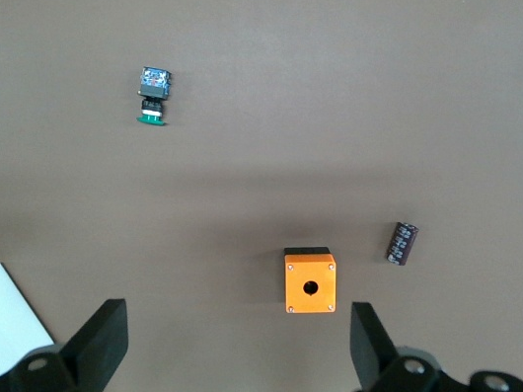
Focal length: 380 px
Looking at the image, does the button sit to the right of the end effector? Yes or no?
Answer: no
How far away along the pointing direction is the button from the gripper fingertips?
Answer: 39.4 cm
